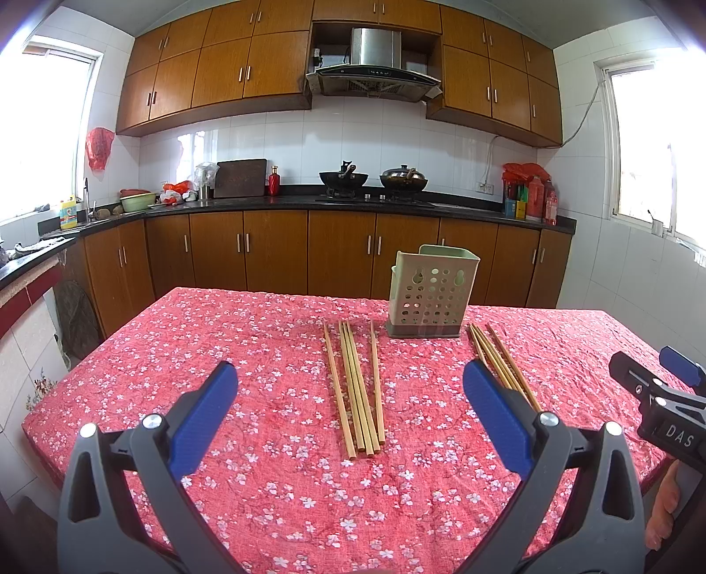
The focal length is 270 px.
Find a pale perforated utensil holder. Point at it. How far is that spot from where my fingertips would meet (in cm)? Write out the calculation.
Where the fingertips would meet: pixel (351, 358), depth ≈ 13.1 cm
Pale perforated utensil holder: pixel (432, 281), depth ≈ 38.8 cm
Forward = object depth − fingertip depth = 38.8 − 13.1 = 25.7 cm
Right of the fingertips ≈ 11.9 cm
Down from the fingertips ≈ -4.4 cm
Straight-line distance = √(forward² + right² + down²) = √(25.7² + 11.9² + (-4.4)²) = 28.7 cm
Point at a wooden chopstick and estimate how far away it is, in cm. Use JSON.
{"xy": [332, 361], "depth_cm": 34.7}
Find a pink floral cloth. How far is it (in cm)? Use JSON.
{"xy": [276, 487], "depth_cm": 17.5}
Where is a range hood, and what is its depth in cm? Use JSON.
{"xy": [373, 72], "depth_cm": 122.9}
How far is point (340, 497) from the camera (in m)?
0.173
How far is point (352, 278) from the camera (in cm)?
154.8
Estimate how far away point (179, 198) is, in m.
1.683
